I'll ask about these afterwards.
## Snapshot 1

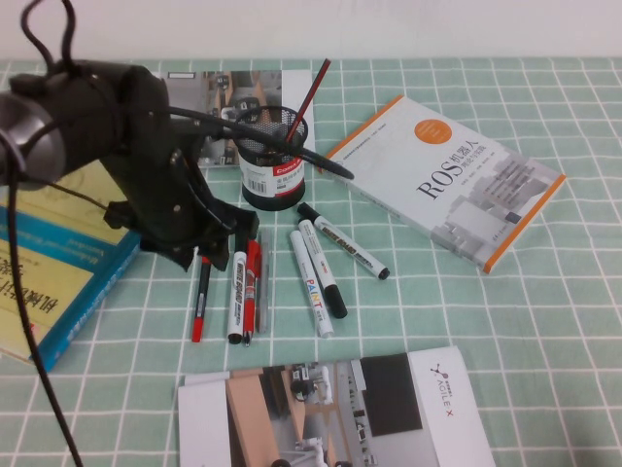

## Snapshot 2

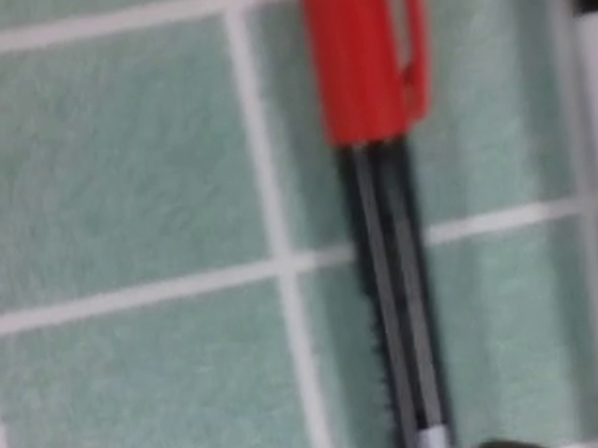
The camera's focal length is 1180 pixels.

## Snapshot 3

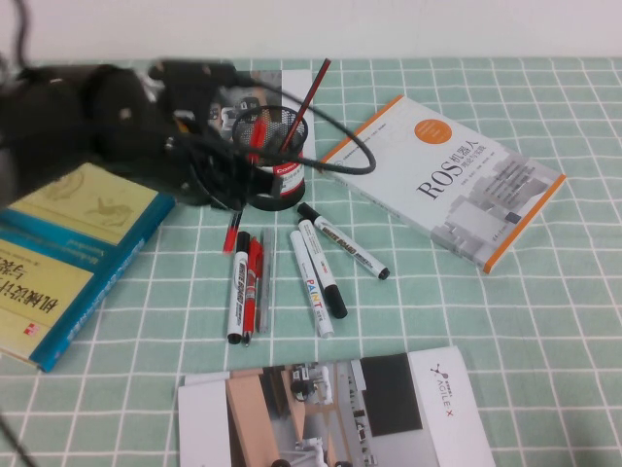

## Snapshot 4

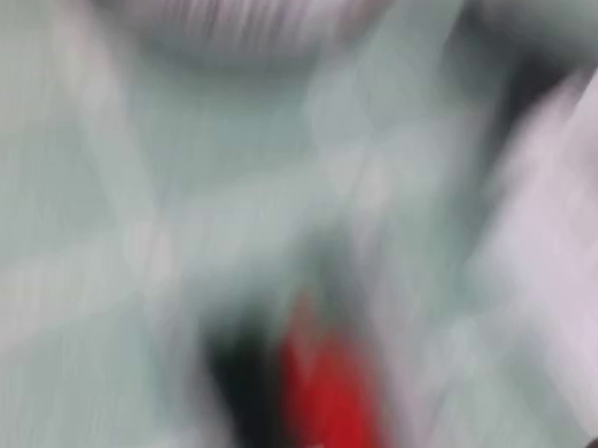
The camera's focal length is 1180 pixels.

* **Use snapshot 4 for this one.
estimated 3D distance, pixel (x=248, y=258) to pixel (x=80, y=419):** 4.9 centimetres
